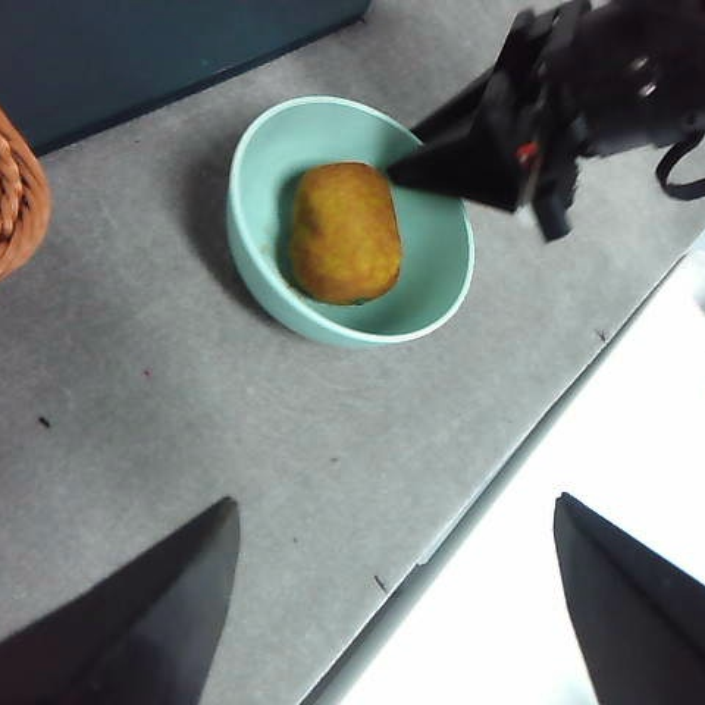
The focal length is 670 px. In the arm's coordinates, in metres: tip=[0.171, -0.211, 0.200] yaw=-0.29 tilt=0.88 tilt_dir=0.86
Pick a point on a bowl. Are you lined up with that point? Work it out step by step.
Bowl: pixel (304, 132)
Going straight down, the gripper lands at: (207, 594)
Gap right in the picture ≈ 0.014 m
Gap up in the picture ≈ 0.206 m
Picture right, in the arm's axes = (cos(yaw), sin(yaw)) = (cos(-0.29), sin(-0.29)) = (0.958, -0.286)
Picture up, in the arm's axes = (-sin(yaw), cos(yaw)) = (0.286, 0.958)
Move = gap right × picture right + gap up × picture up = 0.014 × (0.958, -0.286) + 0.206 × (0.286, 0.958) = (0.072, 0.193) m
Target = tip + move = (0.171, -0.211) + (0.072, 0.193) = (0.243, -0.018) m
Distance to move = √(0.072² + 0.193²) = 0.206 m
Lined up (within 0.02 m)? 0.206 ≥ 0.02, so no
